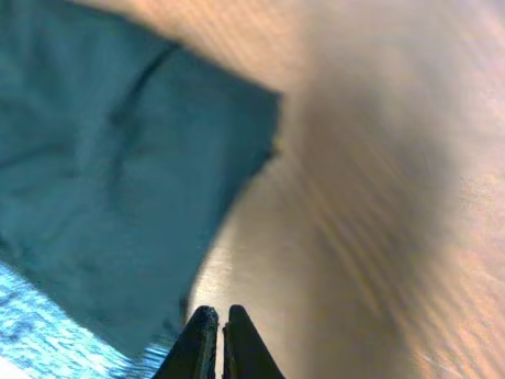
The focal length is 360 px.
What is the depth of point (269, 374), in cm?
6.0
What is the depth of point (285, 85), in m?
0.256
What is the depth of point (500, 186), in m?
0.262
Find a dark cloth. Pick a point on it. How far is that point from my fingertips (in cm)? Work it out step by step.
Where the fingertips would meet: pixel (213, 324), depth ≈ 9.5 cm
Dark cloth: pixel (83, 164), depth ≈ 23.5 cm
Ahead = object depth − fingertip depth = 23.5 − 9.5 = 14.0 cm
Right of the fingertips ≈ -8.7 cm
Down from the fingertips ≈ -5.6 cm
Total distance = √(ahead² + right² + down²) = √(14.0² + (-8.7)² + (-5.6)²) = 17.4 cm
